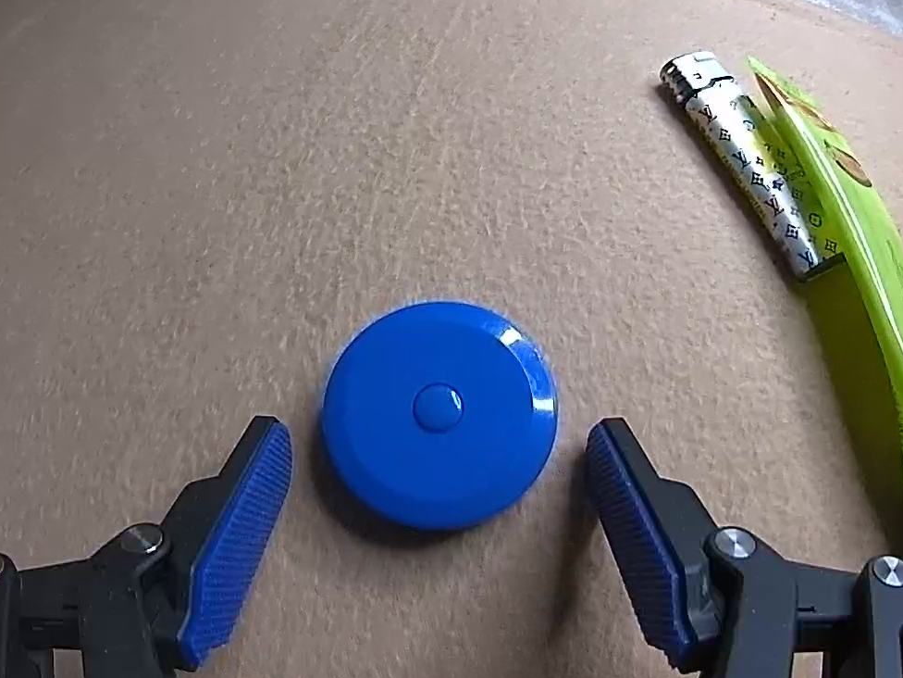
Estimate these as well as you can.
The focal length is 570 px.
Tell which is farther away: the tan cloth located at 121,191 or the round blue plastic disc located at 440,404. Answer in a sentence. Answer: Of the tan cloth located at 121,191 and the round blue plastic disc located at 440,404, the one with the larger depth is the tan cloth.
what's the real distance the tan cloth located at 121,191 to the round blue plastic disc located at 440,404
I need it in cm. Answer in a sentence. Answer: The tan cloth located at 121,191 and the round blue plastic disc located at 440,404 are 13.0 cm apart.
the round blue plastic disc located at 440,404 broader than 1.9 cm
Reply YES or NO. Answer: YES.
